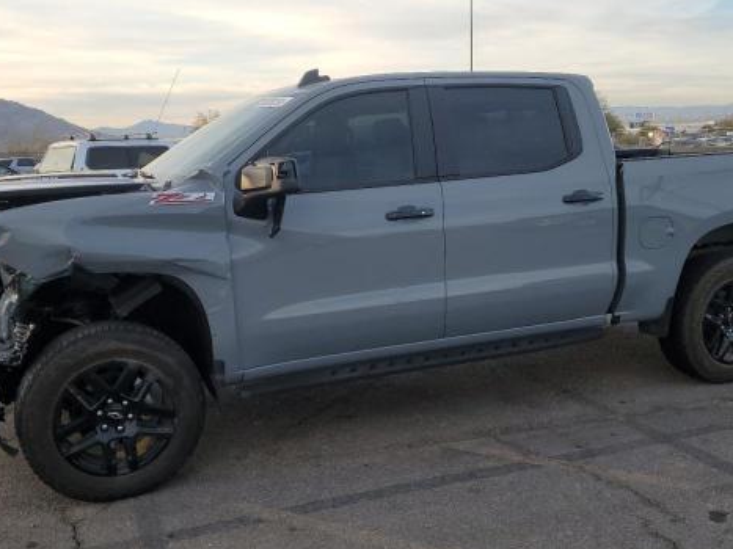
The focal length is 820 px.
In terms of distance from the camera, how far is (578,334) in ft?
16.5

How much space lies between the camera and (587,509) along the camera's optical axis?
12.3ft

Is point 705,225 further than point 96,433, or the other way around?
point 705,225

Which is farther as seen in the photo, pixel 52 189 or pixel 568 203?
pixel 568 203

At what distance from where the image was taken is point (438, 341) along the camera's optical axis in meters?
4.63

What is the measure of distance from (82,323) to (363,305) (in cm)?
144

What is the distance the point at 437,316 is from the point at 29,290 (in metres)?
2.10

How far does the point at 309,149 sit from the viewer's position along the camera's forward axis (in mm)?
4330

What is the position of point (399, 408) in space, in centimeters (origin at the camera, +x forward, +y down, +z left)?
(521, 85, -21)

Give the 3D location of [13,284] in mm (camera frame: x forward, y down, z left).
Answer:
(3790, 47, 1635)

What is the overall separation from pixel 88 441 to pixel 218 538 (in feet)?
2.69

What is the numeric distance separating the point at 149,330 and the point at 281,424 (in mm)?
1316

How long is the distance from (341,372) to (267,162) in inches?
47.6

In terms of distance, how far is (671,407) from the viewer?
16.9 feet

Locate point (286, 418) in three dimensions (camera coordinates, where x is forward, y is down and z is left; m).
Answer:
(5.09, 0.89, 0.50)

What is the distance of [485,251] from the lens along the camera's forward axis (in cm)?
462

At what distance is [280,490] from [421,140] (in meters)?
2.02

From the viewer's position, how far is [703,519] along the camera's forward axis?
3634mm

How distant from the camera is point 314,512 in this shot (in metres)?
3.80

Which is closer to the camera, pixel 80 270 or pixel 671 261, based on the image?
pixel 80 270

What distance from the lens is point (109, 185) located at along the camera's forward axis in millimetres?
4072

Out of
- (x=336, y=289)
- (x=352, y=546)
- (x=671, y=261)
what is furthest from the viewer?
(x=671, y=261)

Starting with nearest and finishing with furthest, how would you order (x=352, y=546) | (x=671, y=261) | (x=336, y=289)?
(x=352, y=546) < (x=336, y=289) < (x=671, y=261)
